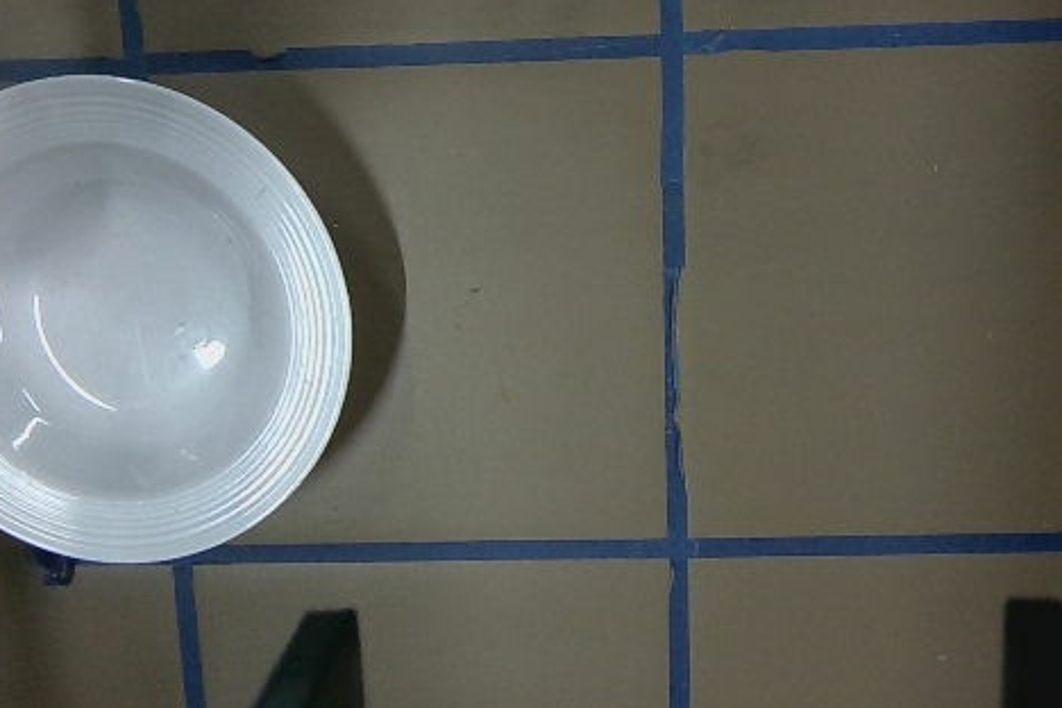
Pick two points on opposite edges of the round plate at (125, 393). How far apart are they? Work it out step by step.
Physical size ≈ 22.0 cm
Opposite edges: (112, 79), (124, 562)
Size in pixels = √((124 - 112)² + (562 - 79)²) = 483 px
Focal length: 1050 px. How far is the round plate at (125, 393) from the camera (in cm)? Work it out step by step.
Distance from the camera = focal length × physical size / size in pixels = 1050 × 22.0 / 483 = 47.8 cm
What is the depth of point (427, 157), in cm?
48.3
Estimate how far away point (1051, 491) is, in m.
0.497
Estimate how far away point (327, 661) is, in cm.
13.0
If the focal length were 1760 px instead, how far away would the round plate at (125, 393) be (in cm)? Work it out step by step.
Distance from the camera = focal length × physical size / size in pixels = 1760 × 22.0 / 483 = 80.2 cm
